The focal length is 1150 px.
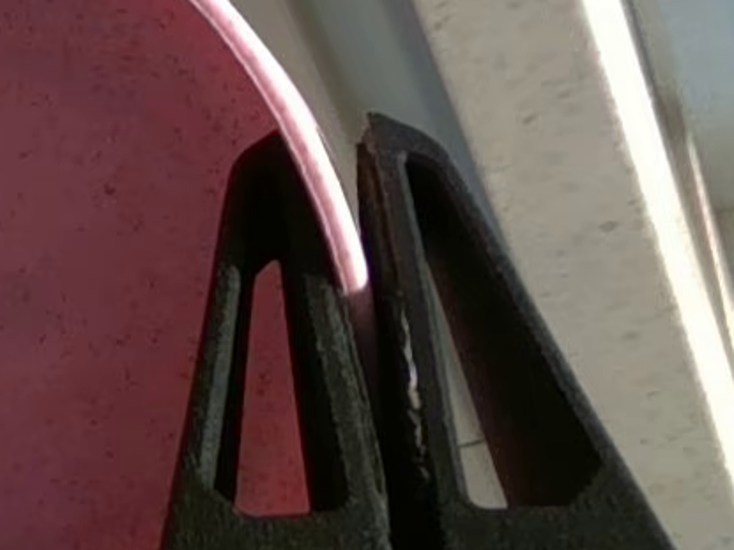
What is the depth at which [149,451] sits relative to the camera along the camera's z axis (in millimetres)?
163

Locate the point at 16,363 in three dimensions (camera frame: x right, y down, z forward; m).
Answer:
(-0.053, 0.013, 0.170)

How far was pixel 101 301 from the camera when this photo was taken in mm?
163

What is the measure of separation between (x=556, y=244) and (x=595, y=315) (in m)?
0.023

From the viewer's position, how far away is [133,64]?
14.7cm

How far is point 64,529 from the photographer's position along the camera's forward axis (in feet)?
0.552

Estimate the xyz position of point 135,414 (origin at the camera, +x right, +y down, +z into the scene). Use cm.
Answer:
(-3.4, 2.0, 16.3)

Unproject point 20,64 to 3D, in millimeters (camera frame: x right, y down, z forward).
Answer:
(-48, -29, 153)

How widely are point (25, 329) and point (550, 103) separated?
14.8 cm

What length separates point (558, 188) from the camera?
0.940 feet

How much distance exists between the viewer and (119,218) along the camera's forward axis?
0.158 m

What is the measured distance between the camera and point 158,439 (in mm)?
162

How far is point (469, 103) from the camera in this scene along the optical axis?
0.277m

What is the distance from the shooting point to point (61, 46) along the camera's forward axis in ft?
0.490
